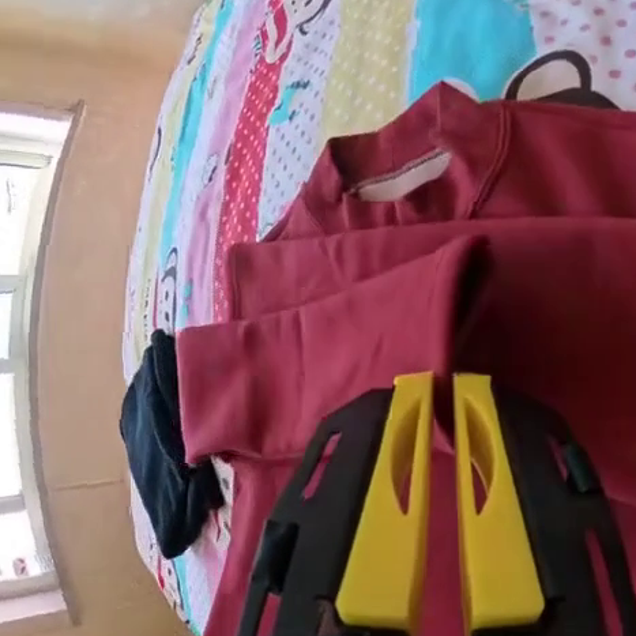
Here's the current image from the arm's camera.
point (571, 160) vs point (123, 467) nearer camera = point (571, 160)
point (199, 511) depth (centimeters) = 51.8
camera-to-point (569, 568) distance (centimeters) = 4.7
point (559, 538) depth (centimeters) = 5.3
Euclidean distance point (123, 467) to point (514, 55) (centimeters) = 153.0
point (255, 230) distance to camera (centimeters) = 45.1
